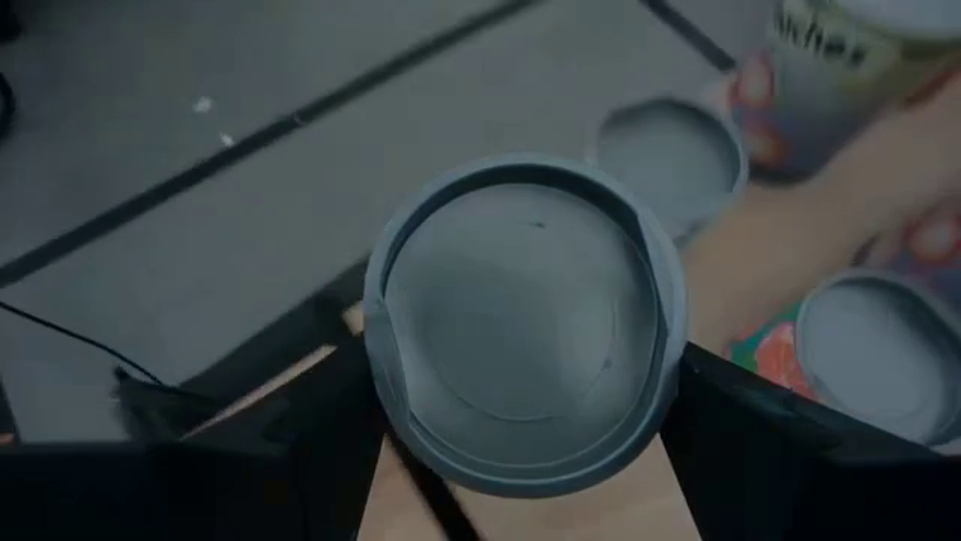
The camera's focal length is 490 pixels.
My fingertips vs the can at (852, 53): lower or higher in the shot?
Lower.
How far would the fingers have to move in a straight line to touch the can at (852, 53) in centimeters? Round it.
Approximately 19 centimetres.
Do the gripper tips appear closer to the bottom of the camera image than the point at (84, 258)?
Yes.
